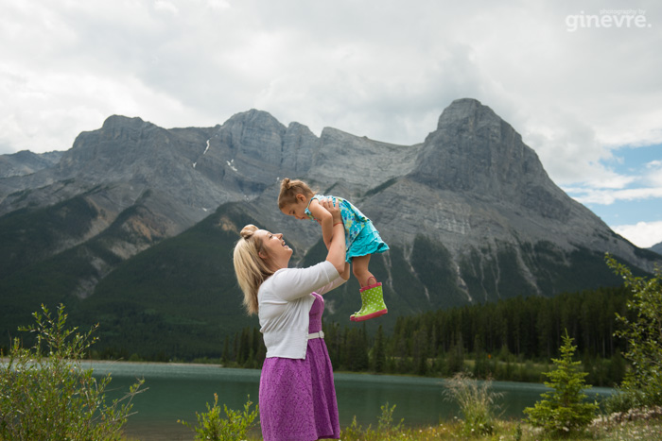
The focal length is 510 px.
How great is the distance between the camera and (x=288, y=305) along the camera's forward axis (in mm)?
4719

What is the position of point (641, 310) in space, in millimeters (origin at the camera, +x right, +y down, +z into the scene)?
(8029, 2322, 13266)

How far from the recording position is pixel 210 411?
410 inches

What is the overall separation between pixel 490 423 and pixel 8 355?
12945mm

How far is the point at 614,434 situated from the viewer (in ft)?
36.8

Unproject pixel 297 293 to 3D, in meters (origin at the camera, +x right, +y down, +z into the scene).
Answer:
(-0.30, 0.66, 4.62)

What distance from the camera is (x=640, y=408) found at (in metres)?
14.1

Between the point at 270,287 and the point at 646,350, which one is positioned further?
the point at 646,350

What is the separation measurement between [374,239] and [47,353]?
17.9 ft

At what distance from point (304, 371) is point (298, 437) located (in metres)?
0.56

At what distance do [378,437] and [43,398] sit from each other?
8882 mm

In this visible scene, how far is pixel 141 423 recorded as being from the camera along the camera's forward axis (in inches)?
1070

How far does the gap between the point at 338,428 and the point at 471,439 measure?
10.2 metres

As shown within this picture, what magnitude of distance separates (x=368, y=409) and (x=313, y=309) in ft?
110

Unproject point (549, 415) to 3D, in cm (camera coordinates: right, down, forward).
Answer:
(560, 501, 1313)

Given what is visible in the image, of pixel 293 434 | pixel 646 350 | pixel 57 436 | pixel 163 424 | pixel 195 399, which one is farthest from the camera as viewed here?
pixel 195 399

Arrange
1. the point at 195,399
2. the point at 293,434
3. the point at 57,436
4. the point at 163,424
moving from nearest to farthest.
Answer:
1. the point at 293,434
2. the point at 57,436
3. the point at 163,424
4. the point at 195,399

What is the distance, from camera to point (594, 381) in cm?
7962

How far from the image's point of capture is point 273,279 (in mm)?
4746

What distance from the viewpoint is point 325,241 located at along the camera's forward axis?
4.71 meters

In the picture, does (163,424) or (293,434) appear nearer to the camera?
(293,434)

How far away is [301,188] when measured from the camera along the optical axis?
532cm

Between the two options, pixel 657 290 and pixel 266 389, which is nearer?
pixel 266 389
